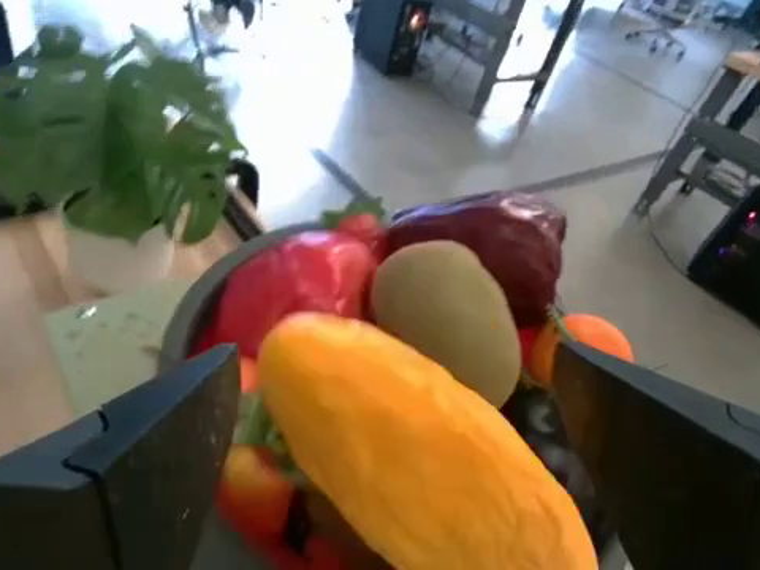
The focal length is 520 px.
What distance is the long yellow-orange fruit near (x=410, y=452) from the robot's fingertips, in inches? 1.0 in
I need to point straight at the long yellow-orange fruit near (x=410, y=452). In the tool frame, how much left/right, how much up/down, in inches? right 0.1 in; down 1.0 in
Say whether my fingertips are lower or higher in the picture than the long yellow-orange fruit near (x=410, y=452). higher
